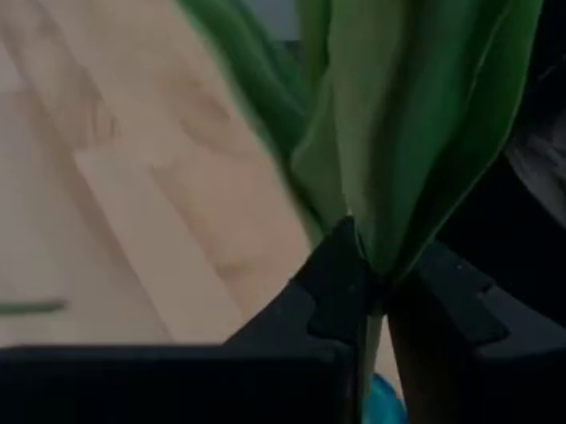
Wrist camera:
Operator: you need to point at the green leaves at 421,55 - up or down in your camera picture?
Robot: Up
